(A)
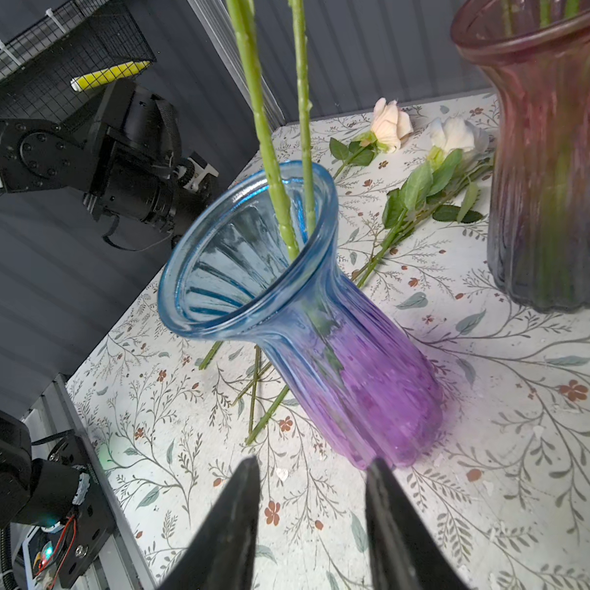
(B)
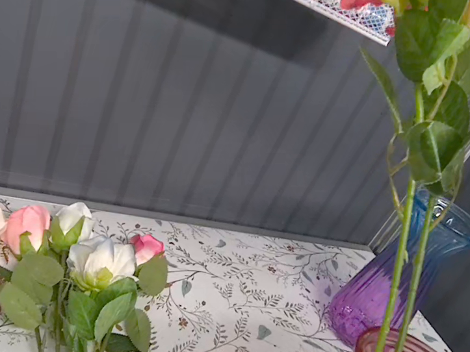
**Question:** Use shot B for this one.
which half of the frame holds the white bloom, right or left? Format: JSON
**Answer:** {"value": "left"}

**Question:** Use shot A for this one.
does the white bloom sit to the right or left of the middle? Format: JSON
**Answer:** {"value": "right"}

